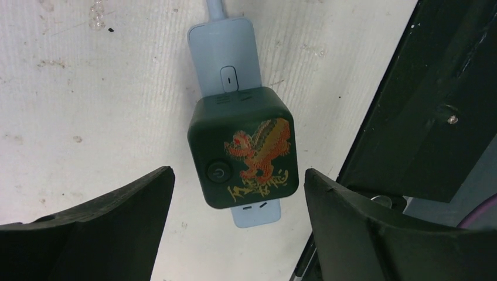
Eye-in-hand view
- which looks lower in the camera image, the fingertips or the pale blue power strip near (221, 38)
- The fingertips.
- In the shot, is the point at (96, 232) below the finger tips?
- Yes.
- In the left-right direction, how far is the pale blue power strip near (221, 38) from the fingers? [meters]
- 0.012 m to the left.
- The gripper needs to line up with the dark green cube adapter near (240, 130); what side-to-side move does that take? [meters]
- 0.002 m to the right.
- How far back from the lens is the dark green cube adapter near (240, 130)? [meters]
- Approximately 0.129 m.
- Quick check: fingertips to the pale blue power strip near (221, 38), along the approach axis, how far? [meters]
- Approximately 0.078 m.
